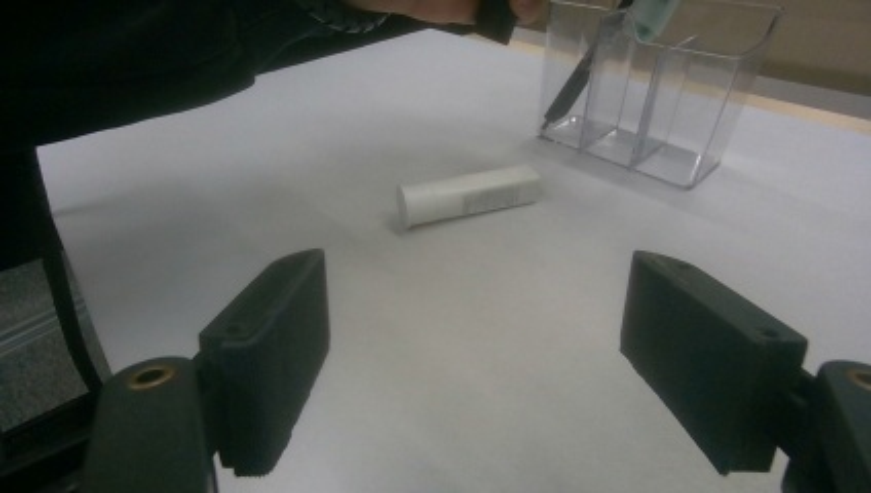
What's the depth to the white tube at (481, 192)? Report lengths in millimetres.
272 millimetres.
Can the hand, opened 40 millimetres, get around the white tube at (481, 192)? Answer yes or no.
Yes.
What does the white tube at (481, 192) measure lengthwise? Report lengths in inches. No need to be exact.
4 inches.
